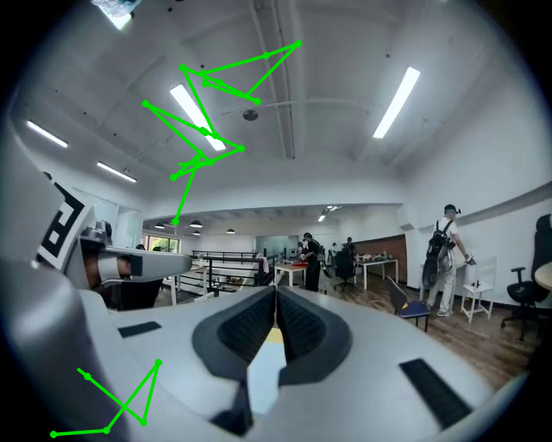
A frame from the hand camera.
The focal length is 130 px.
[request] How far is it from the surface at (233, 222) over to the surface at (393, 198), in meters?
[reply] About 6.22 m.
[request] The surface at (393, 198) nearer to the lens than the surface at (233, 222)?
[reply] Yes.
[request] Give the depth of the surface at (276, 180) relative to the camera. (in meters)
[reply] About 3.14 m.
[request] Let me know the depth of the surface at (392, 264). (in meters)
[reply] About 3.32 m.
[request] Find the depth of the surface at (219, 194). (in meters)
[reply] About 3.30 m.
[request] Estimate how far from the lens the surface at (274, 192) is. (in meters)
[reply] About 3.09 m.
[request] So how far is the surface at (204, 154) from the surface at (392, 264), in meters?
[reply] About 6.67 m.
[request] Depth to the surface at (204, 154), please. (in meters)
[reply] About 3.07 m.
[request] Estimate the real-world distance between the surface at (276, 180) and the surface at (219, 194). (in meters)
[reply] About 1.60 m.
